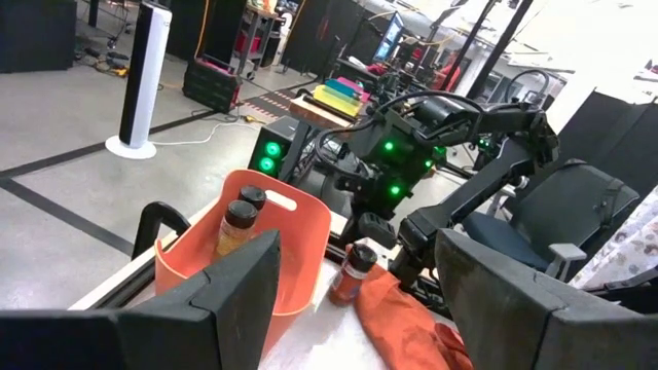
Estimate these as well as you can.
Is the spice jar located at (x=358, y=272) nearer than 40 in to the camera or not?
Yes.
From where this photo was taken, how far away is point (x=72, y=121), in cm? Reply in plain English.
The estimated depth of point (x=72, y=121) from the camera is 216.8 cm.
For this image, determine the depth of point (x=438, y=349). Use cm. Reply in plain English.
Point (x=438, y=349) has a depth from the camera of 51.8 cm.
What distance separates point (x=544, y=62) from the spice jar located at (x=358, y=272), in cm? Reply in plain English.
distance from point (x=544, y=62) to the spice jar located at (x=358, y=272) is roughly 489.7 cm
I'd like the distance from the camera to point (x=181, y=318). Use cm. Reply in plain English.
From the viewpoint of this photo, point (x=181, y=318) is 5.1 cm away.
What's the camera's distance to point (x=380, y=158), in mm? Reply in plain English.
In this image, the depth of point (x=380, y=158) is roughly 448 mm.
